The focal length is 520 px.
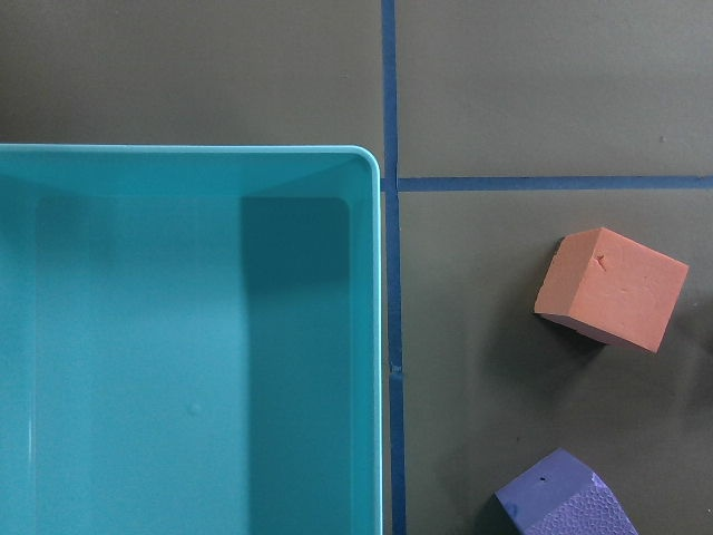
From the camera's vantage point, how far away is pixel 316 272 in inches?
14.79

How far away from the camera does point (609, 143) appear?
15.41 inches

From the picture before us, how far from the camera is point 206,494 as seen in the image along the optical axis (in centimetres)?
36.8

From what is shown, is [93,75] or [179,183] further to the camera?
[93,75]

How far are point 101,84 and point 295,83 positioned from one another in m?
0.139

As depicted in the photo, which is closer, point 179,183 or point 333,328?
point 179,183

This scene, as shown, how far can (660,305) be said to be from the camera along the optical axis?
0.329 m

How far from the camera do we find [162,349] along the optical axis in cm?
36.8

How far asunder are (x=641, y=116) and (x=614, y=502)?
0.910ft

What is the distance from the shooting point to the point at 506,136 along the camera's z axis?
38.7 cm

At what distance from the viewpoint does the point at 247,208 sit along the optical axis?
1.227ft

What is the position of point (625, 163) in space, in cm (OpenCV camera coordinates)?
(20.3, -8.1, 39.2)

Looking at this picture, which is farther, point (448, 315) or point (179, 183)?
point (448, 315)

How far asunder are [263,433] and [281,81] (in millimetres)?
254

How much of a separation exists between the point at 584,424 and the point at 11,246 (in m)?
0.426

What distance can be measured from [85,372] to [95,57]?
22.5 centimetres

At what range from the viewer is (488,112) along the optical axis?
0.387 meters

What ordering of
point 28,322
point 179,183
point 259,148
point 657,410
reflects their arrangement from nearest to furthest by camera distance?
1. point 259,148
2. point 179,183
3. point 28,322
4. point 657,410

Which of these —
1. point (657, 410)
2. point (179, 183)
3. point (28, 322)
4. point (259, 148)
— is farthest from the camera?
point (657, 410)

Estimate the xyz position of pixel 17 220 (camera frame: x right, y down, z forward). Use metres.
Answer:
(-0.234, -0.035, 0.355)

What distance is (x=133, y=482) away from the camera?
1.198ft

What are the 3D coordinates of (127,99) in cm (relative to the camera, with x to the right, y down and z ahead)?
(-16.5, -12.3, 37.2)

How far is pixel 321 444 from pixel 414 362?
0.089 metres
